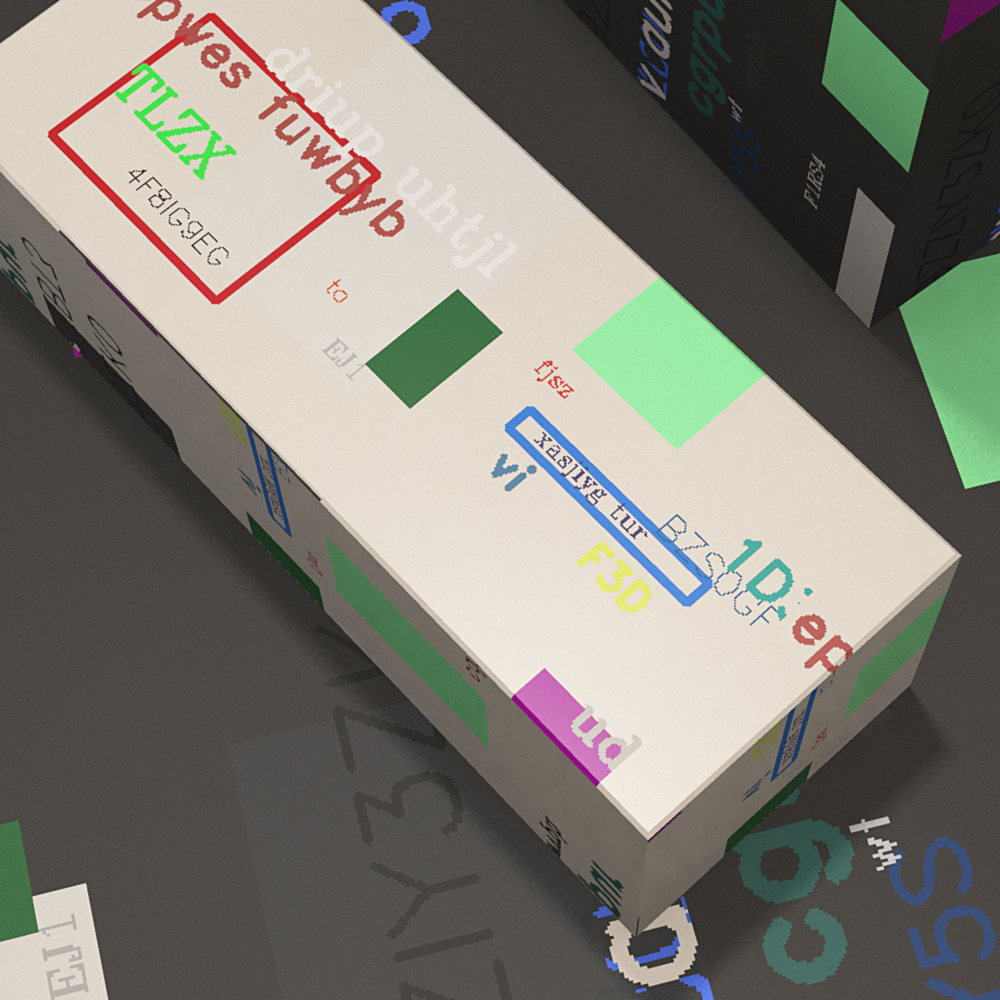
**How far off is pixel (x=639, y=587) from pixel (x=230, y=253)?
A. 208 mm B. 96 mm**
B.

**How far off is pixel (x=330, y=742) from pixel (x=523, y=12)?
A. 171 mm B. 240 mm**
A.

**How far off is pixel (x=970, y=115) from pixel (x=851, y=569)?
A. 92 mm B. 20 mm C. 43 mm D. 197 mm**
A.

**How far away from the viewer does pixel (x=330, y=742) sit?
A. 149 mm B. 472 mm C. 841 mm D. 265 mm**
B.

